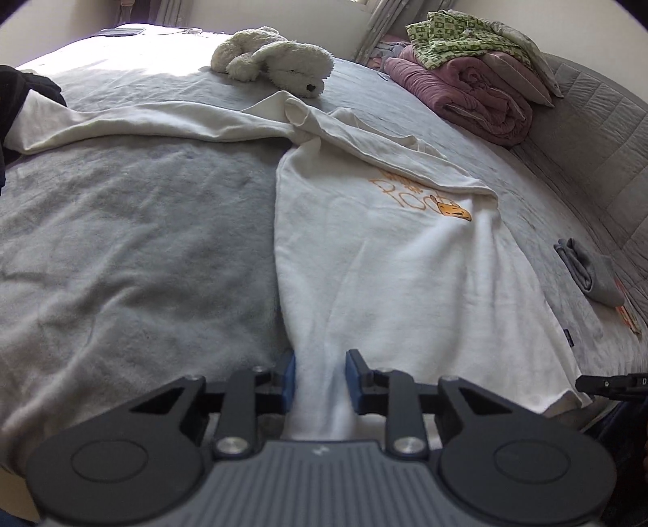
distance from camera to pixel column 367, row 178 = 331 millimeters
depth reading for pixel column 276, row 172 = 260 millimeters
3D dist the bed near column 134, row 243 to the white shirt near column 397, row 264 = 196 millimeters
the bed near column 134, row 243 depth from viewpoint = 171 millimeters
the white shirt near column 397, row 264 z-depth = 237 millimeters
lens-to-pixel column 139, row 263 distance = 163 millimeters
